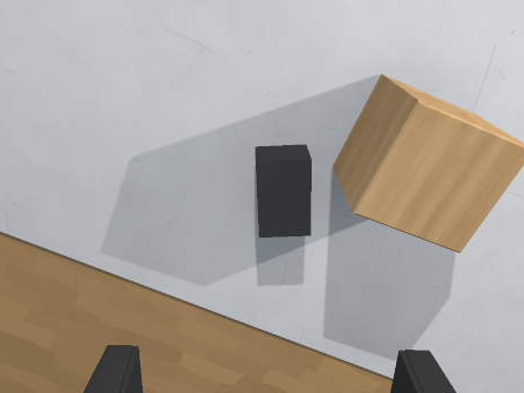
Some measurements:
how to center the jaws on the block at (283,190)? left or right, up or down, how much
right by 0.6 in / up by 0.5 in
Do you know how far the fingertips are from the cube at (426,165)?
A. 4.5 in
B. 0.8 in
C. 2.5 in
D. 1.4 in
A.
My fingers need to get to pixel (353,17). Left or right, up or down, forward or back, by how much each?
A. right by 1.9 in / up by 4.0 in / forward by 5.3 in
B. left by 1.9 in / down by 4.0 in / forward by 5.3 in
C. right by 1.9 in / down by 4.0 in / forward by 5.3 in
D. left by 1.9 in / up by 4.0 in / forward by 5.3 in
A.
